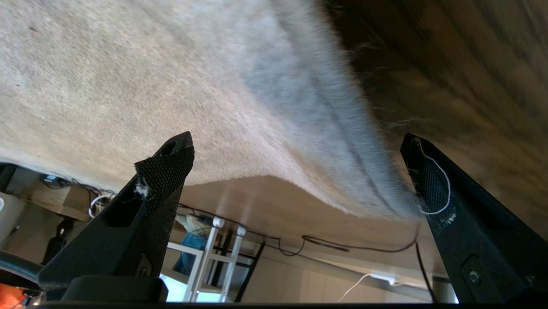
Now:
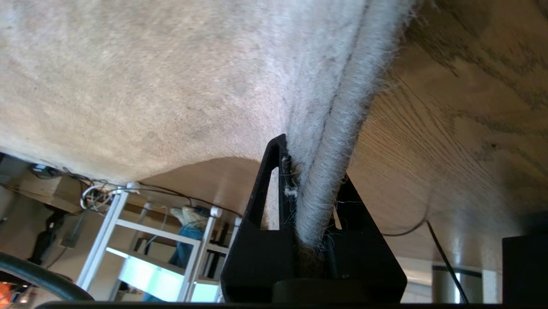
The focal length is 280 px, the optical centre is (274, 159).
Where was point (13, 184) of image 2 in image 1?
[25, 194]
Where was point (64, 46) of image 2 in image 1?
[66, 100]
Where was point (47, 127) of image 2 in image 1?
[55, 150]
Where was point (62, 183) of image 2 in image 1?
[71, 193]
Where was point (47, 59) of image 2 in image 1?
[52, 107]
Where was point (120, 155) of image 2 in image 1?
[124, 174]
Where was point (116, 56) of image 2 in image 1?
[113, 110]
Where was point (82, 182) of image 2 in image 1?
[91, 191]
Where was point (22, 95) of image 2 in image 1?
[31, 128]
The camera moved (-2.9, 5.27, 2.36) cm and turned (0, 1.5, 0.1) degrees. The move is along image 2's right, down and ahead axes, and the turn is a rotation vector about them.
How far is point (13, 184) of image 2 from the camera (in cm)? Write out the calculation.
Same point in image 1: (25, 194)
Lens distortion: small
Without the rotation = (25, 194) rotated by (0, -1.5, -0.1) degrees = (12, 195)
Parallax in y = 195 - 184 = 11 px
Pixels from centre = 195 - 159 = 36 px
Depth = (focal length · move down - pixels from centre · move ahead) / parallax = (280 · 5.27 - 36 · 2.36) / 11 = (1475.6 - 84.96) / 11 = 1390.64 / 11 = 126.4 cm
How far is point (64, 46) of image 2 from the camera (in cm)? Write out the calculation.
Same point in image 1: (66, 100)
Lens distortion: small
Without the rotation = (66, 100) rotated by (0, -1.5, -0.1) degrees = (54, 99)
Parallax in y = 99 - 46 = 53 px
Pixels from centre = 99 - 159 = -60 px
Depth = (focal length · move down - pixels from centre · move ahead) / parallax = (280 · 5.27 - (-60) · 2.36) / 53 = (1475.6 - (-141.6)) / 53 = 1617.2 / 53 = 30.5 cm
